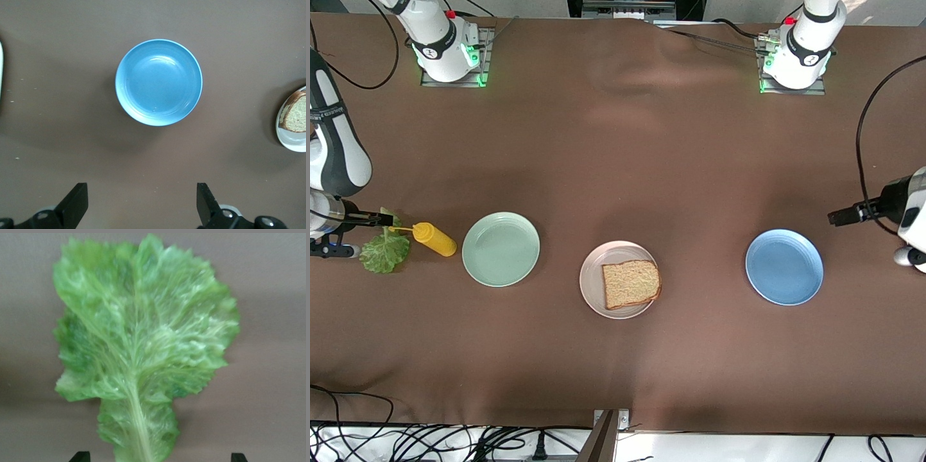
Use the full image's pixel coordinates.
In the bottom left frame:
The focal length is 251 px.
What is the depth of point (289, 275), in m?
0.159
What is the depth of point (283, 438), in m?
0.205
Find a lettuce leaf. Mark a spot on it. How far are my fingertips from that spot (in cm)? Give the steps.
Where the fingertips would meet: at (163, 459), depth ~ 16.4 cm
Lettuce leaf: at (140, 367), depth ~ 15.8 cm
Forward = object depth - fingertip depth = 15.8 - 16.4 = -0.6 cm
Right of the fingertips ~ -1.4 cm
Down from the fingertips ~ -6.1 cm
Distance = sqrt(forward**2 + right**2 + down**2) = sqrt((-0.6)**2 + (-1.4)**2 + (-6.1)**2) = 6.3 cm
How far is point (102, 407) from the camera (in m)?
0.173
